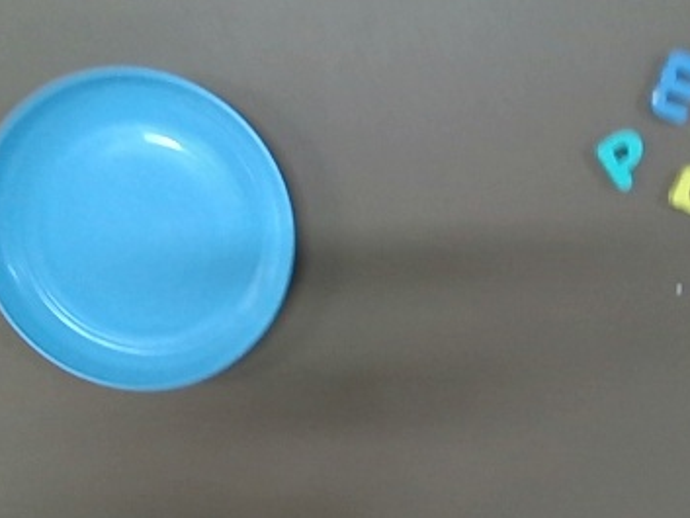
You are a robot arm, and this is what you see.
what depth is the surface at [646, 313] at
Give it in cm.
Answer:
~48.8 cm.
what depth is the surface at [169, 85] at
Give it in cm.
Answer:
~44.3 cm.
what depth is the surface at [536, 20] at
Give it in cm.
Answer:
~45.3 cm.
what depth is the surface at [155, 96] at
Give it in cm.
Answer:
~45.1 cm.
what depth is the surface at [550, 12] at
Give it in cm.
Answer:
~45.2 cm.
